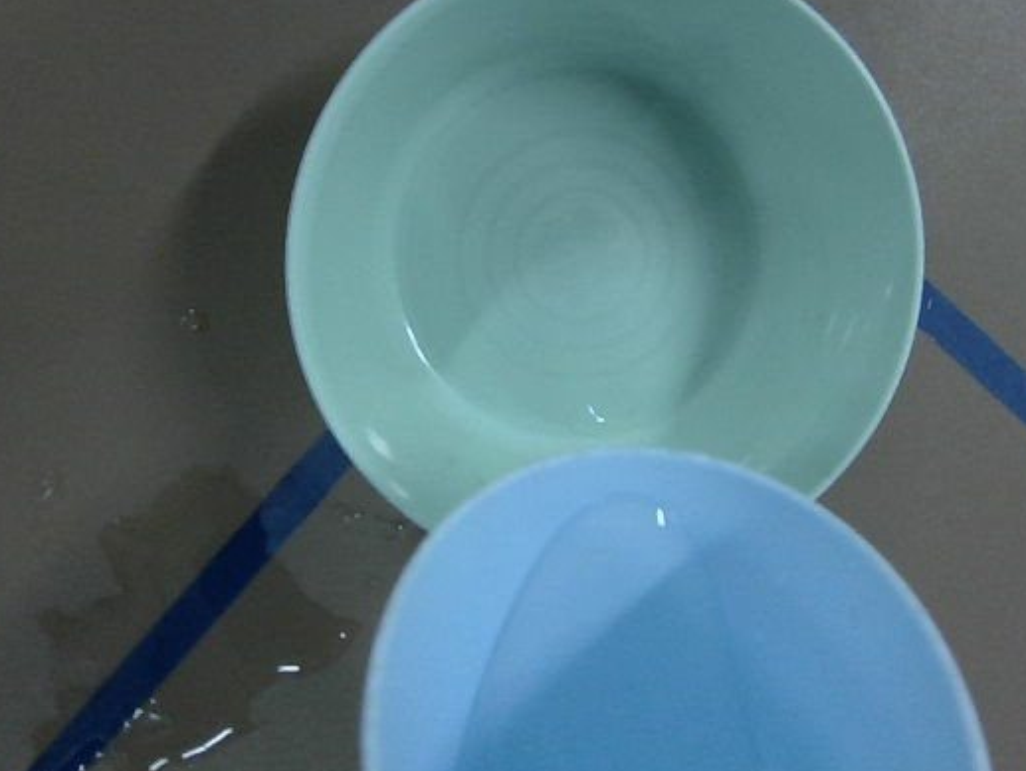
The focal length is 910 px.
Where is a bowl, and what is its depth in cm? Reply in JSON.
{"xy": [605, 211], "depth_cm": 20.8}
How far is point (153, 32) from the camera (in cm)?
19.8
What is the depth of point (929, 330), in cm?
22.4
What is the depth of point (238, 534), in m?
0.210
